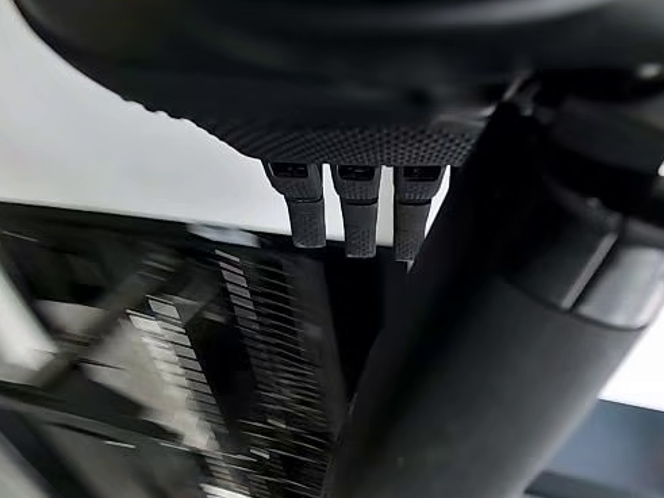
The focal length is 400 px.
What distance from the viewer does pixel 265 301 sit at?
0.48 meters

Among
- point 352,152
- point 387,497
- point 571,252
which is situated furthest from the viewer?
point 352,152

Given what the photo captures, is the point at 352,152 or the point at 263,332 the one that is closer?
the point at 352,152

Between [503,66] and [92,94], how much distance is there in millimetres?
451

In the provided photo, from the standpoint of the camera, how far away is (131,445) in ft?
1.00

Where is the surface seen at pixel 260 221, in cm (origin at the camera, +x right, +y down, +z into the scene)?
(-6.9, -2.6, 41.5)

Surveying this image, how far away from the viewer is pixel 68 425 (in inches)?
12.57

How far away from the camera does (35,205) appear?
53.6 cm

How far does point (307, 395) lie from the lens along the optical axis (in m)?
0.55

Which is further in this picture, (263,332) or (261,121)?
(263,332)

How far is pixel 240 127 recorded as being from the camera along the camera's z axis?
0.268ft

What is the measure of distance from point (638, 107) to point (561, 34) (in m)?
0.01

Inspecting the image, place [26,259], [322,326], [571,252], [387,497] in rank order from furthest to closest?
[26,259] → [322,326] → [387,497] → [571,252]

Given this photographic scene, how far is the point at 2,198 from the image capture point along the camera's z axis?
1.821ft

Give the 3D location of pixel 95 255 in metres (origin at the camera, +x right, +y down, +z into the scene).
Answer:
(-0.289, 0.010, 0.547)

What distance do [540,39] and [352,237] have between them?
129 mm

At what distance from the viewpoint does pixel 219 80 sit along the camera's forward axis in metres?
0.05

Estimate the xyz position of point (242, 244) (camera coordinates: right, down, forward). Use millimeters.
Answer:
(-91, -4, 442)

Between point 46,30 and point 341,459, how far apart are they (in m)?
0.07

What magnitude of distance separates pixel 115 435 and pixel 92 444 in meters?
0.04

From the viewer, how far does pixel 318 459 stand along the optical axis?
638 mm

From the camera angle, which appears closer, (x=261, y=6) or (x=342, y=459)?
(x=261, y=6)
